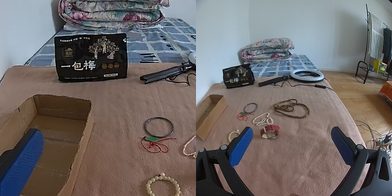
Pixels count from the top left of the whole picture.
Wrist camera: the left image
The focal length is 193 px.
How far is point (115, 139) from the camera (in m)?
0.40
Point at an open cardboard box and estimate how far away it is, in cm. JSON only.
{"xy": [51, 145], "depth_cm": 37.3}
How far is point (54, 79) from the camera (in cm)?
63.6
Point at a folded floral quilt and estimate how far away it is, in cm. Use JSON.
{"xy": [114, 5], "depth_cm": 119.7}
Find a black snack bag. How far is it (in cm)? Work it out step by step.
Pixel: (91, 57)
Edges: (54, 59), (127, 56)
Size in pixels = √((127 − 54)² + (59 − 56)²) = 73 px
Actual size ≈ 23.4 cm
Distance from the camera = focal length × actual size / size in pixels = 193 × 23.4 / 73 = 61.9 cm
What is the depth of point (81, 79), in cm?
61.8
